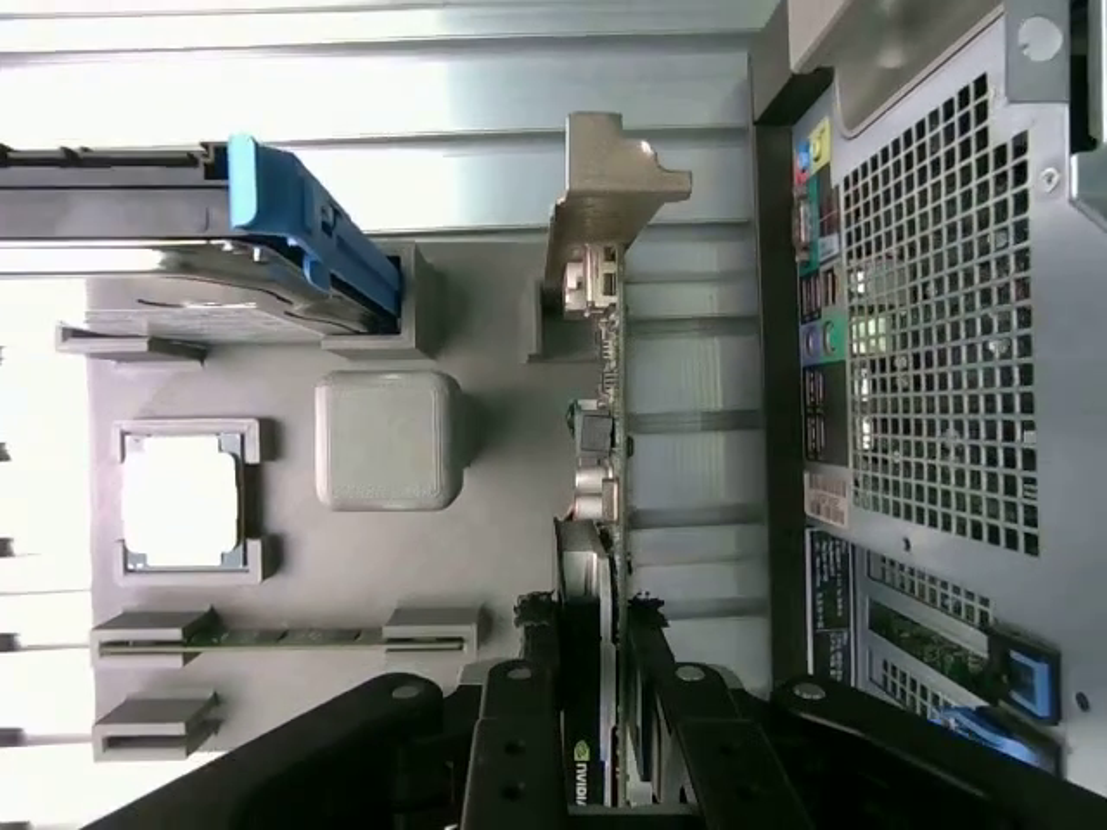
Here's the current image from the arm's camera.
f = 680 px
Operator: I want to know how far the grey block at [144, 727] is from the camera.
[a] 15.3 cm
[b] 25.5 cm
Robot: [b]
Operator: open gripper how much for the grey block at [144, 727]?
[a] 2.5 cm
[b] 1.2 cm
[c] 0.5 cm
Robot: [a]
